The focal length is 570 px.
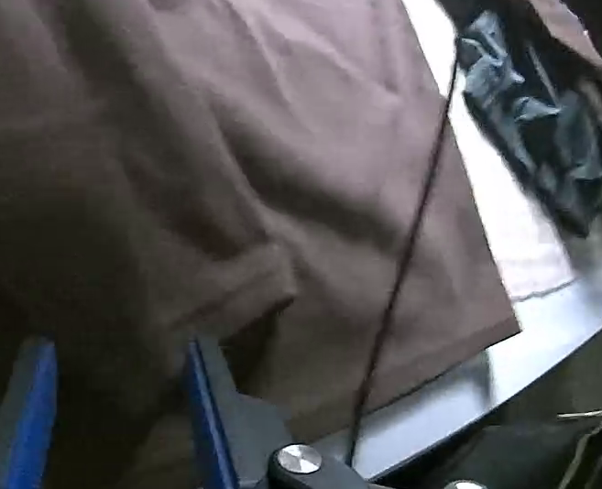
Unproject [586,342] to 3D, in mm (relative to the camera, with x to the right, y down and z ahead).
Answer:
(294, 98, 508)

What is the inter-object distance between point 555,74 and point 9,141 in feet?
1.532

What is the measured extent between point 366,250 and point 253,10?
12.2cm

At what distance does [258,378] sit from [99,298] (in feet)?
0.245

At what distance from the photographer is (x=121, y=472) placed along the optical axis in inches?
6.25

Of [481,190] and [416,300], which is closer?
[416,300]

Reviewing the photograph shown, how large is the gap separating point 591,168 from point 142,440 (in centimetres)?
47.2

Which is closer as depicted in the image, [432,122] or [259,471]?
[259,471]

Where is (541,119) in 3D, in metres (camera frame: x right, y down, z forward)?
(0.213, -0.098, 0.445)

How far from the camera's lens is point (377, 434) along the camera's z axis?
25.3 cm

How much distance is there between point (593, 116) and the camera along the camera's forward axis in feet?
1.540

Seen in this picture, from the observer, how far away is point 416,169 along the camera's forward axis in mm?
313

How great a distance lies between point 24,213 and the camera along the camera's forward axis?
13.6 centimetres

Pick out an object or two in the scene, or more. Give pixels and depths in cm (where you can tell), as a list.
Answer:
- thin black cable [421, 207]
- crumpled dark garment [541, 115]: 44.4 cm

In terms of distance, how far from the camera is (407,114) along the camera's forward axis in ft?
1.064

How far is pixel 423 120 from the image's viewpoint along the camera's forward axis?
13.25 inches

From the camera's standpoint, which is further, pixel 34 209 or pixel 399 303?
pixel 399 303

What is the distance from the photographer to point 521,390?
37.6 cm
